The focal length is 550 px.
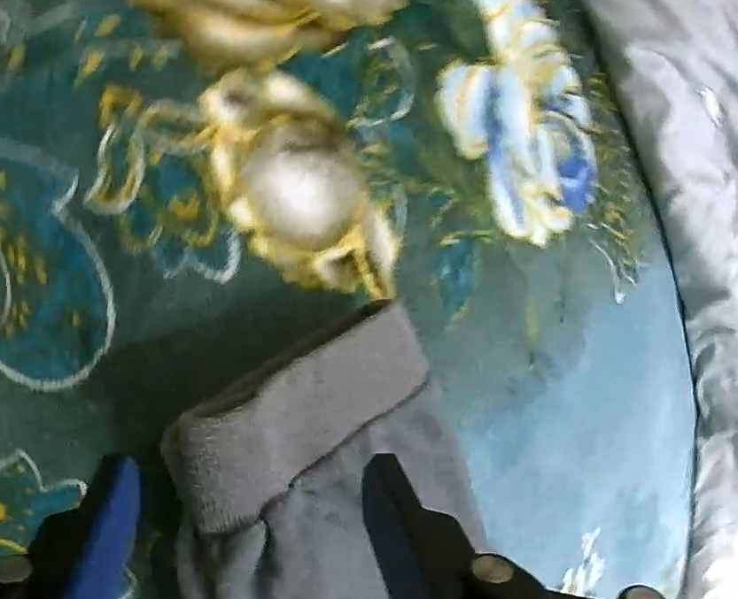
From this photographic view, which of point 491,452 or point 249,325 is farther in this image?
point 491,452

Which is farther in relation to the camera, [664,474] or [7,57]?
[664,474]

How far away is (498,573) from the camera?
0.079 m

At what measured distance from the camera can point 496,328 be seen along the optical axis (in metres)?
0.345

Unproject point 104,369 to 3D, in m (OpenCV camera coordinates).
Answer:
(-0.098, 0.026, 0.186)

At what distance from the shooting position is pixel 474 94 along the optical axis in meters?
0.335

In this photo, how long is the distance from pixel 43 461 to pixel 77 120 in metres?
0.130

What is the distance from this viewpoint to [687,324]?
0.576 metres

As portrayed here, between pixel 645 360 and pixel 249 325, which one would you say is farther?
pixel 645 360

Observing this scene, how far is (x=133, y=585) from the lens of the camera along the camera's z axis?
0.189 m

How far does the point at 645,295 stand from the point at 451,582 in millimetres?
528

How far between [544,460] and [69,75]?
1.288 feet

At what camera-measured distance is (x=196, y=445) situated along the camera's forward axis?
0.522ft

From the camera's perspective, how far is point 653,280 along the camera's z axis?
1.761 feet

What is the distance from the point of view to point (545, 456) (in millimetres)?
393

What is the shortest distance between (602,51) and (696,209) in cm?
18.8

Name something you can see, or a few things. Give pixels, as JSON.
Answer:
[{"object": "grey garment", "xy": [300, 426]}]

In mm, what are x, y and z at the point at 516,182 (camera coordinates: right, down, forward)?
(105, -80, 363)
